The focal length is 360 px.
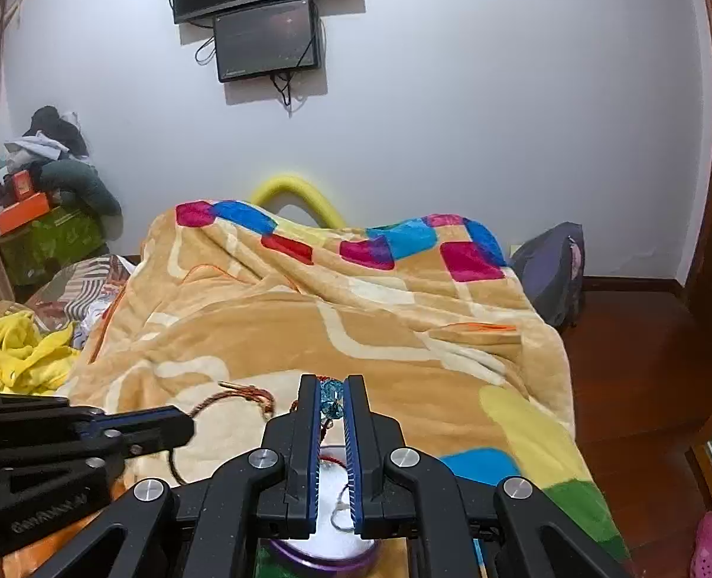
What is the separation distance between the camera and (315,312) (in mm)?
420

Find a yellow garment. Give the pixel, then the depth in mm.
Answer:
[12,348], 477 mm

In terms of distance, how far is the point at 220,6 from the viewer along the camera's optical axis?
993 millimetres

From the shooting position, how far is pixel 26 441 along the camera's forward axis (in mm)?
105

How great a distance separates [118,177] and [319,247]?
1.336 metres

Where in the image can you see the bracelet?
(247,394)

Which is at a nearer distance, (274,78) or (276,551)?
(276,551)

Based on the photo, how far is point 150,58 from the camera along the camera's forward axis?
115.3cm

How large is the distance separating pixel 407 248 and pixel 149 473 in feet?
1.998

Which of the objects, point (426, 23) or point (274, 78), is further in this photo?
point (274, 78)

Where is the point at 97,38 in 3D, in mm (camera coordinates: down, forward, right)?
(-1194, 1072, -1162)

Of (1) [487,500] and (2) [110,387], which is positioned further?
(2) [110,387]

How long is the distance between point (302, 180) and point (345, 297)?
938mm

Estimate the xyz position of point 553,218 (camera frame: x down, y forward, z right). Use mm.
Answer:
(-305, 1390, 854)

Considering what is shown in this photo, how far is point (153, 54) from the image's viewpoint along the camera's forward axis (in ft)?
3.749

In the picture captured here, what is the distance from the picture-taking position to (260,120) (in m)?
1.297

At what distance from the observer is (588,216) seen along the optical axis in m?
1.365

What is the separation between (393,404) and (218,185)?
1399 mm

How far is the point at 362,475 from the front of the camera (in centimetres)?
7.2
